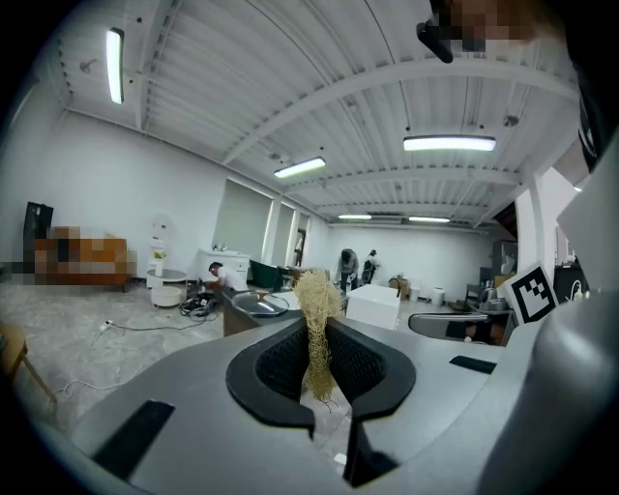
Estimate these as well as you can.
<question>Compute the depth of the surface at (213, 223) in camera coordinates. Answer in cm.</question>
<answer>roughly 290.6 centimeters</answer>
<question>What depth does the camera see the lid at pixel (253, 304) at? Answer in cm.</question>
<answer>roughly 69.3 centimeters</answer>
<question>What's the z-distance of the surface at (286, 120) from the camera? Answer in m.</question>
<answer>roughly 1.559 meters</answer>
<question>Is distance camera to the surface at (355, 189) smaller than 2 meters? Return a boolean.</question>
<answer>false</answer>
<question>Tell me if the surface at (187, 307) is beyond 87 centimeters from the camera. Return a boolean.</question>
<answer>true</answer>
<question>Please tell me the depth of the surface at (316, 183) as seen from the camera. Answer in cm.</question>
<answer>roughly 355.0 centimeters</answer>
